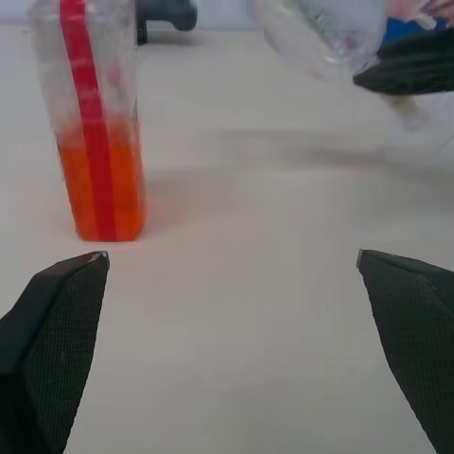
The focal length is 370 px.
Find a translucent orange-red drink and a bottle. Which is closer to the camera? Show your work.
Translucent orange-red drink: pixel (110, 217), depth ≈ 22.5 cm
Bottle: pixel (82, 38), depth ≈ 17.6 cm
Comparison: 17.6 < 22.5
Closer to the camera: bottle
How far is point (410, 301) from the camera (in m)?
0.079
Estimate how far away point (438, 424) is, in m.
0.069
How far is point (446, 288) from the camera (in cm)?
7.2
